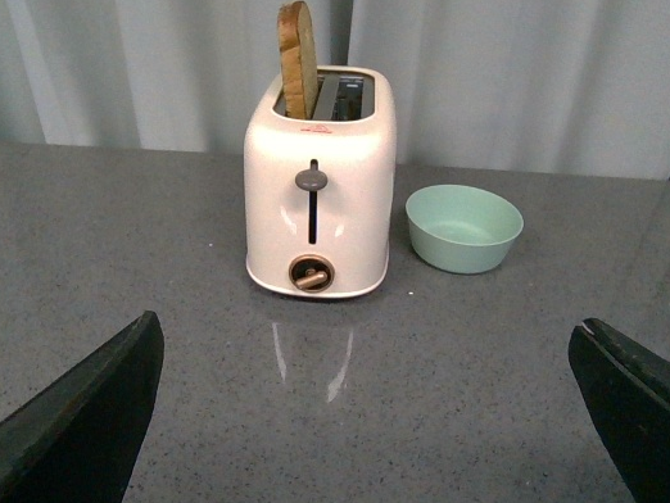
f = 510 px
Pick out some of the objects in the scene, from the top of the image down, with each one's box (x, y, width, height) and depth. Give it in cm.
1. bread slice: [277, 0, 41, 119]; 42.5 cm
2. white toaster: [244, 67, 153, 232]; 39.6 cm
3. light green bowl: [406, 185, 118, 90]; 58.3 cm

